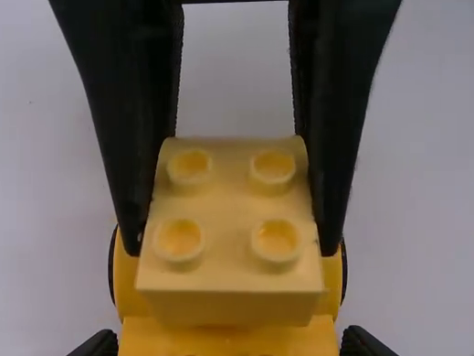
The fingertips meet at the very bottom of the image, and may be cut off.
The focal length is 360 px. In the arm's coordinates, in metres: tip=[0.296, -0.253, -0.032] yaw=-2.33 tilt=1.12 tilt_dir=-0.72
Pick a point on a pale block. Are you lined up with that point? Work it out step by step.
Pale block: at (226, 233)
Going straight down, the gripper lands at: (230, 348)
Gap right in the picture ≈ 0.002 m
Gap up in the picture ≈ 0.010 m
Picture right, in the arm's axes = (cos(yaw), sin(yaw)) = (cos(-2.33), sin(-2.33)) = (-0.688, -0.725)
Picture up, in the arm's axes = (-sin(yaw), cos(yaw)) = (0.725, -0.688)
Move = gap right · picture right + gap up · picture up = 0.002 · (-0.688, -0.725) + 0.010 · (0.725, -0.688) = (0.006, -0.008) m
Goal = tip + move = (0.296, -0.253) + (0.006, -0.008) = (0.302, -0.261) m
Length of the move = √(0.006² + (-0.008)²) = 0.010 m
Lined up (within 0.02 m)? 0.010 < 0.02, so yes
